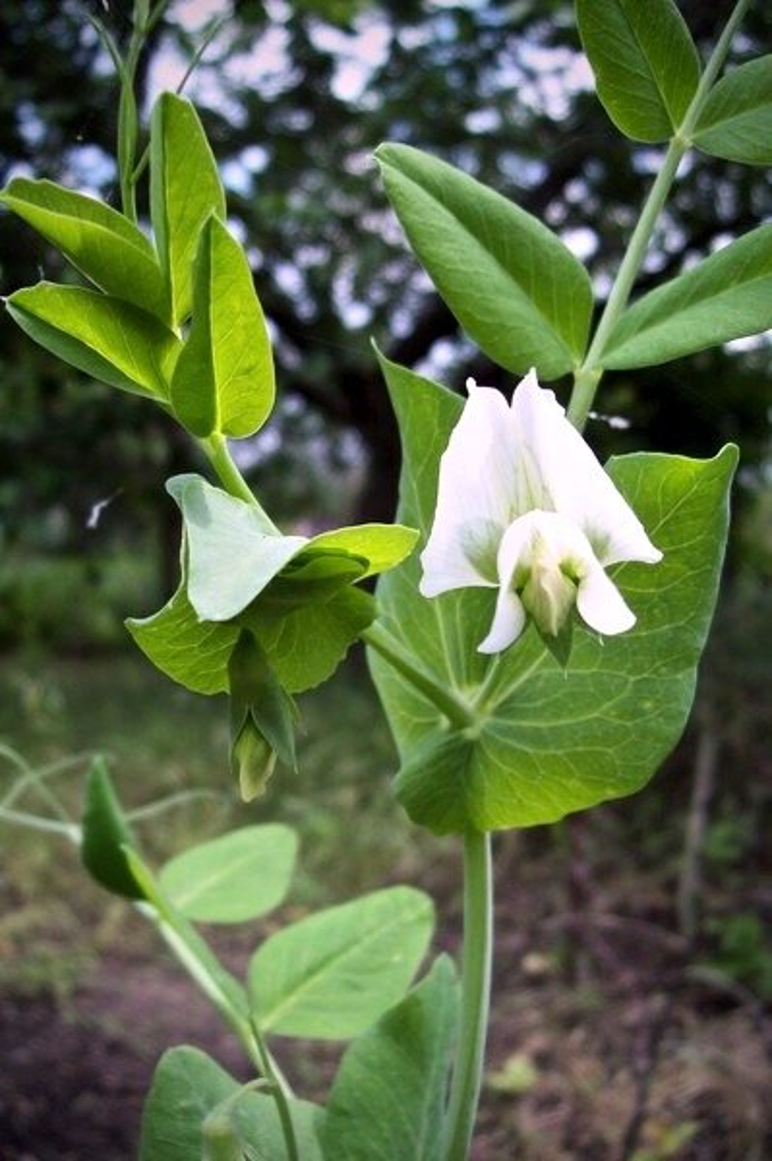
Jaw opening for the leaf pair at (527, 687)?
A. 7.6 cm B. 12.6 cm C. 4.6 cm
C. 4.6 cm
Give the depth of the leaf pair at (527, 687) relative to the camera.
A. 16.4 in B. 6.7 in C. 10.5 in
C. 10.5 in
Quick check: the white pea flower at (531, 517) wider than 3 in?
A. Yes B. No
B. No
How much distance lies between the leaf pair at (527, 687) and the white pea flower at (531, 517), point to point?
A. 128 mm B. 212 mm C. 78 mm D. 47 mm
D. 47 mm
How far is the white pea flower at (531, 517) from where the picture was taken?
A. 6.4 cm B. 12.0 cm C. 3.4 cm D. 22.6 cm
D. 22.6 cm
